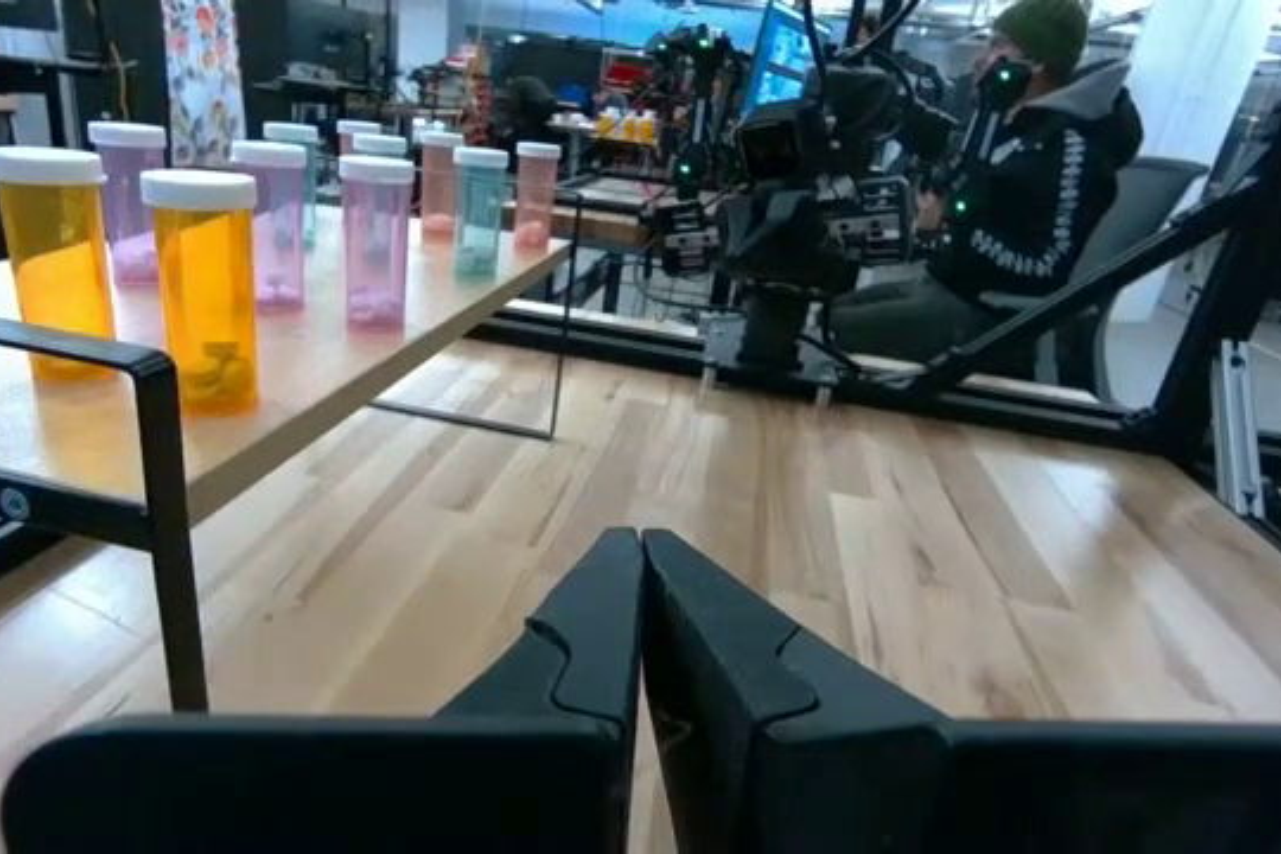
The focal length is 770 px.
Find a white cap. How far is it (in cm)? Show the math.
Location: (174, 188)
Edges: (143, 189), (257, 189)
Size in the image = 257 - 143 = 114 px
Physical size ~ 2.9 cm
Depth = focal length * physical size / size in the image = 770 * 2.9 / 114 = 19.6 cm
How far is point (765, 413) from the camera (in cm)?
68.4
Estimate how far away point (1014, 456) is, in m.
0.66
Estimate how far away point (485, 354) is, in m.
0.76
